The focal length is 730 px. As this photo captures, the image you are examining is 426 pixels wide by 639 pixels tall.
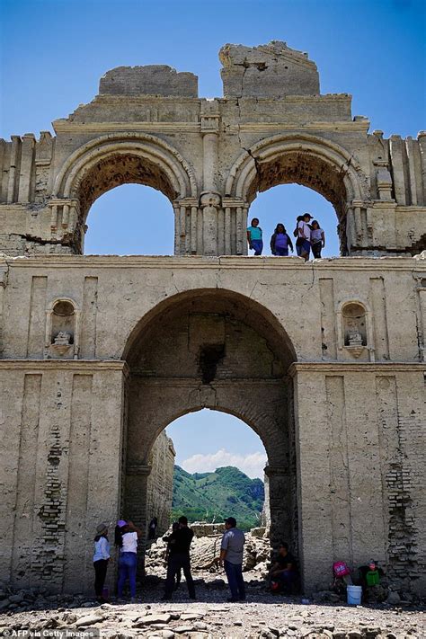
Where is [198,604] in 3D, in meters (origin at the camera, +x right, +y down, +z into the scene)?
(-0.22, 4.17, 10.75)

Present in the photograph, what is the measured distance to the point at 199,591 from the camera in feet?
43.7

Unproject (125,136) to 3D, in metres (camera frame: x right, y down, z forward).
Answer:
(-1.93, -4.03, 16.12)

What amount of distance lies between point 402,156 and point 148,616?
1141 centimetres

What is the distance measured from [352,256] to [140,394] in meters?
5.18

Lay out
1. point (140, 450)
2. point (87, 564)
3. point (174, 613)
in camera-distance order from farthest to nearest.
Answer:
point (140, 450) > point (87, 564) > point (174, 613)

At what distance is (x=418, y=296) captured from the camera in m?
13.5

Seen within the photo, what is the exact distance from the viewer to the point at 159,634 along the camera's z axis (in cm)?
884

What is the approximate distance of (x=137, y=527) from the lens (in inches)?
567

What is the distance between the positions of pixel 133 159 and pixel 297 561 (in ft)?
29.8

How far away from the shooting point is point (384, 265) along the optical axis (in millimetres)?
13625

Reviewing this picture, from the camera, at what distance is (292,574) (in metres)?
12.6

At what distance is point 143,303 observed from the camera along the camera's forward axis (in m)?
13.4

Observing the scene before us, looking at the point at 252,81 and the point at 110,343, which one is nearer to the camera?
the point at 110,343

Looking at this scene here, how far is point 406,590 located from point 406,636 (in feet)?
9.96

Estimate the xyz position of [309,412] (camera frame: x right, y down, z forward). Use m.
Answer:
(1.69, 1.62, 12.86)

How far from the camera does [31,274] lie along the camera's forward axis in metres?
13.6

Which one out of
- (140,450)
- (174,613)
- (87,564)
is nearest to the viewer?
(174,613)

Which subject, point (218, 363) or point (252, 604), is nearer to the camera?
point (252, 604)

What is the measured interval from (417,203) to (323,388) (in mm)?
5509

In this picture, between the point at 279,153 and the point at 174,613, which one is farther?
the point at 279,153

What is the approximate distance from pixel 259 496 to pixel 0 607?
53.9m

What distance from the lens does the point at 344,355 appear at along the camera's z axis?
13.2m
